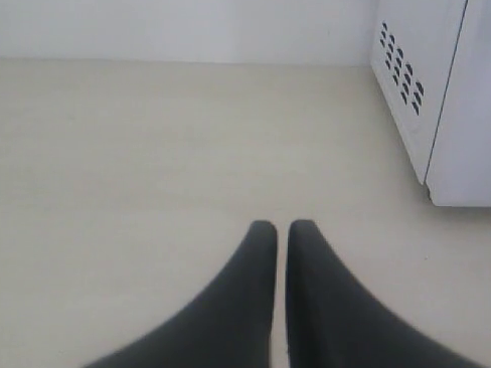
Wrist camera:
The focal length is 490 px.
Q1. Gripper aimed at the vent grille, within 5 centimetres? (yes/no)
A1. no

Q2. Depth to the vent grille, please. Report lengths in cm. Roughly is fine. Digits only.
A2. 49

